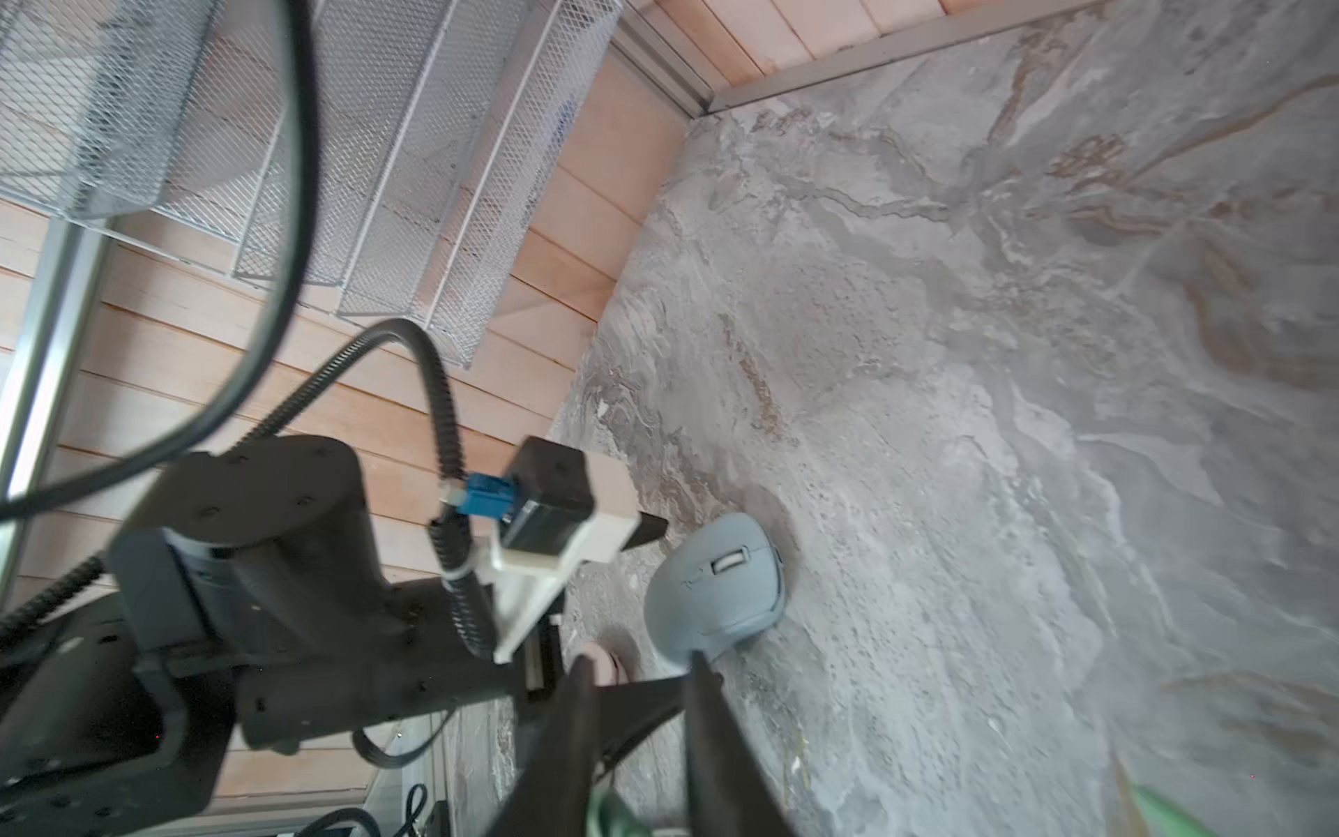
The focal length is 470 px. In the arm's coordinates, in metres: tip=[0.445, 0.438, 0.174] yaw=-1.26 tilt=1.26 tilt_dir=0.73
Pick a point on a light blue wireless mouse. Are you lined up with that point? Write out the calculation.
Light blue wireless mouse: pixel (718, 585)
Where the gripper would land if lowered straight down: (972, 714)
Offset right in the image ≈ -0.107 m
Offset up in the image ≈ 0.062 m
Image right, in the arm's axes = (cos(yaw), sin(yaw)) = (cos(-1.26), sin(-1.26)) = (0.306, -0.952)
Image up, in the arm's axes = (-sin(yaw), cos(yaw)) = (0.952, 0.306)
Move = offset right · image right + offset up · image up = -0.107 · (0.306, -0.952) + 0.062 · (0.952, 0.306) = (0.026, 0.121) m
New position = tip + move = (0.445, 0.438) + (0.026, 0.121) = (0.471, 0.559) m
Length of the move = √(0.026² + 0.121²) = 0.124 m
Lined up (within 0.02 m)? 0.124 ≥ 0.02, so no
